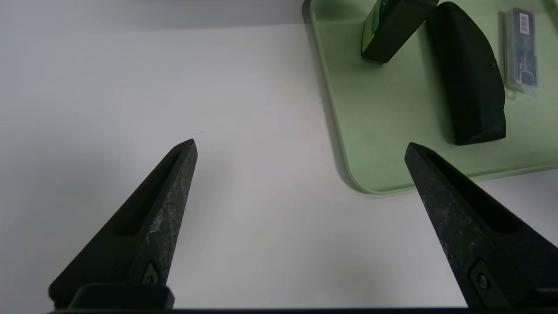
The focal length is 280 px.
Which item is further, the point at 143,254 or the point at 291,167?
the point at 291,167

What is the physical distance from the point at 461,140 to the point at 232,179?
26.2 centimetres

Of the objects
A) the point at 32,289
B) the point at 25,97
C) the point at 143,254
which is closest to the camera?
the point at 143,254

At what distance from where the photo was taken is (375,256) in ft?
0.929

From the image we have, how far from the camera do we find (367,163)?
0.308 metres

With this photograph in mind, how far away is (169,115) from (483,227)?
28.3 cm

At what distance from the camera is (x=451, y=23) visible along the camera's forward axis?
336mm

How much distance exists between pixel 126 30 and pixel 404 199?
361 millimetres

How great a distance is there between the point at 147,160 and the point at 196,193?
0.195 ft

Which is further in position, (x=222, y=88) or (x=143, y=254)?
(x=222, y=88)

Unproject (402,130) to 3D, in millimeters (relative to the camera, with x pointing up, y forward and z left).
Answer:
(33, 326, -144)

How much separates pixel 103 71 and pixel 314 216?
0.269m

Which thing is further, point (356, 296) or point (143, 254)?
point (356, 296)

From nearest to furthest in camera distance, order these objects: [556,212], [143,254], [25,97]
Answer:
[143,254]
[25,97]
[556,212]

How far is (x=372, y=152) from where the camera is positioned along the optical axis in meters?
0.313

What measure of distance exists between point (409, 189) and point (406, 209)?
0.022 m

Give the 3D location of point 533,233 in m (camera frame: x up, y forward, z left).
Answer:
(-0.019, 0.072, -0.066)

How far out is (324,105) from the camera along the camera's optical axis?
1.058 feet

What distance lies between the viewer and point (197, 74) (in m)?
0.310

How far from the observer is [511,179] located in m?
0.332

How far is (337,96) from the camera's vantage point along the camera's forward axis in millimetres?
325

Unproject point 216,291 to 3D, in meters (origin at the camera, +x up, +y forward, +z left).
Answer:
(-0.120, 0.254, 0.056)

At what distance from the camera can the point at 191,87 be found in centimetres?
30.5
